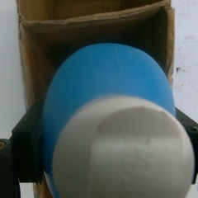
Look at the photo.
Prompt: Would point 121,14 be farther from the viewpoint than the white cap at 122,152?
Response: Yes

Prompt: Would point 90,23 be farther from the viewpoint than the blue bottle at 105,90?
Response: Yes

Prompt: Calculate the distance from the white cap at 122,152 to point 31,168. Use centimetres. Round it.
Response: 4 centimetres

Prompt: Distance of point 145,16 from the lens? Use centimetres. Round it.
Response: 12 centimetres

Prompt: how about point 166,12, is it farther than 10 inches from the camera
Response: No

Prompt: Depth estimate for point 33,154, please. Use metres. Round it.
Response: 0.07 metres

